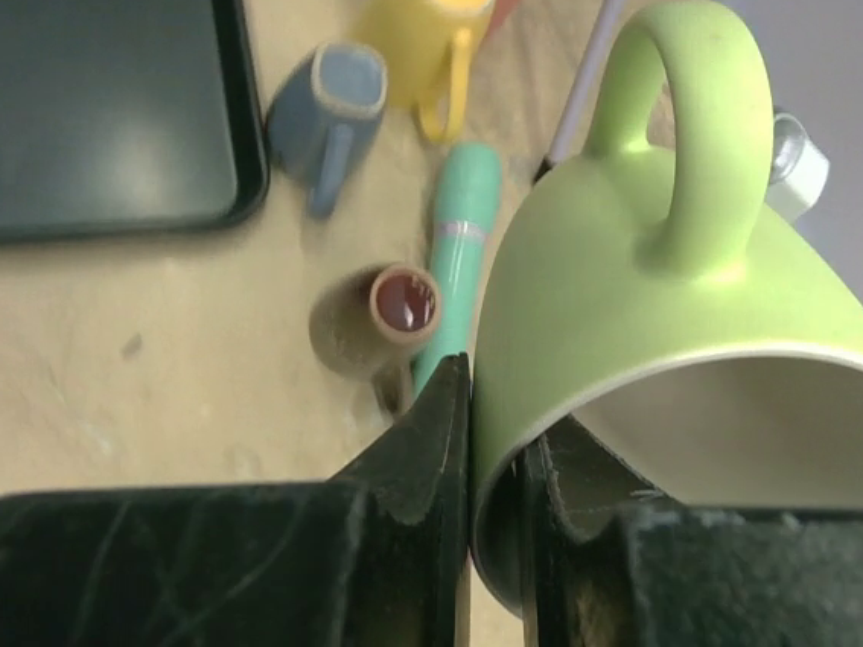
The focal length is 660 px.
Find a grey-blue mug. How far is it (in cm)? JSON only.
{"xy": [326, 105], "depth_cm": 35.7}
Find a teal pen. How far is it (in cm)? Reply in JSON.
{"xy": [464, 204], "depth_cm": 43.7}
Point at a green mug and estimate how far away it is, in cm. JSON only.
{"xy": [676, 326], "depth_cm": 9.2}
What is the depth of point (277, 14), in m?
0.446
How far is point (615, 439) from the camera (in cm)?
15.4
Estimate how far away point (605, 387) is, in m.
0.090
